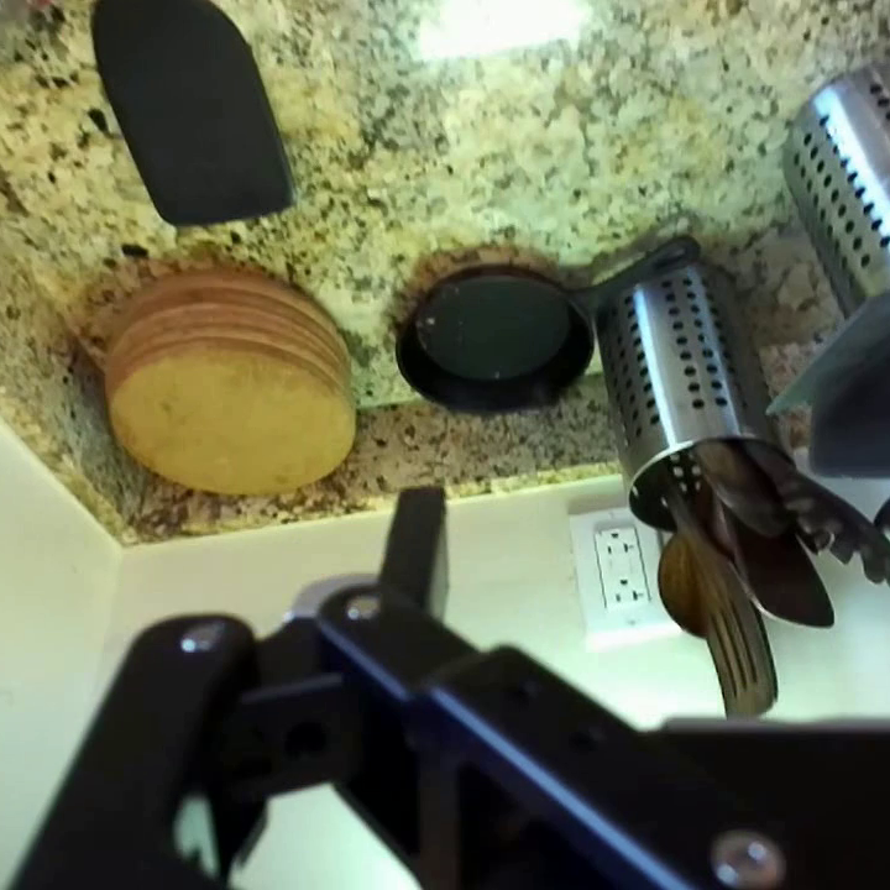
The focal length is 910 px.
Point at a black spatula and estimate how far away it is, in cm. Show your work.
Position in the image: (176, 63)
Edges: (120, 129), (261, 80)
Span in the image = sqrt((261 - 120)**2 + (129 - 80)**2) = 149 px
True span ~ 9.7 cm
Distance from the camera = focal length * true span / span in the image = 910 * 9.7 / 149 = 59.2 cm
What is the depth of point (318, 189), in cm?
62.5
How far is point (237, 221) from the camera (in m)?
0.64
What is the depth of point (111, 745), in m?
0.09
